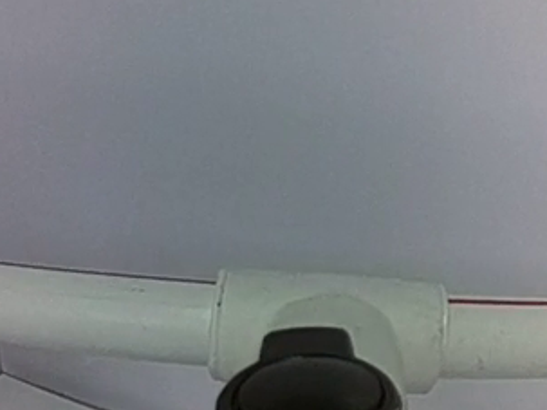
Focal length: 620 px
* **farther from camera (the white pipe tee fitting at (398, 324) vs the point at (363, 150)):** point at (363, 150)
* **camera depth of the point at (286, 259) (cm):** 58.9
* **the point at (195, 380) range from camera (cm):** 66.4
